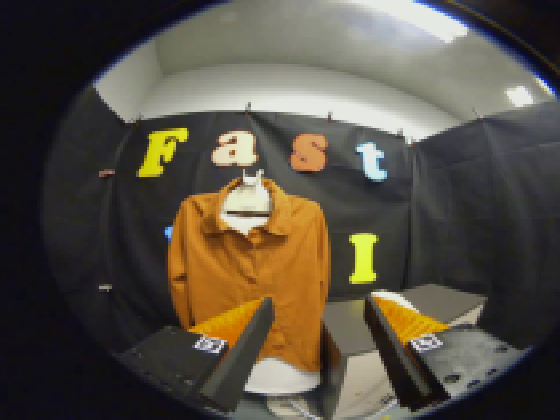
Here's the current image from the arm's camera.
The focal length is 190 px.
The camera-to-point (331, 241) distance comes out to 93.3 centimeters.
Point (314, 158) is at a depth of 98.6 centimeters.
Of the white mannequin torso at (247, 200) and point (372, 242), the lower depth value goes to the white mannequin torso at (247, 200).
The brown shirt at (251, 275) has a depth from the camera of 43.9 centimeters.
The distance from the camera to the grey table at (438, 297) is 39.6 centimeters.
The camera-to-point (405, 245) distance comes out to 98.9 centimeters.
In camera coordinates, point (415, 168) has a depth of 107.0 centimeters.
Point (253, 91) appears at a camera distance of 115.8 centimeters.
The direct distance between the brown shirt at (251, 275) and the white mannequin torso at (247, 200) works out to 21.5 centimeters.
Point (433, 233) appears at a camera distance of 87.9 centimeters.
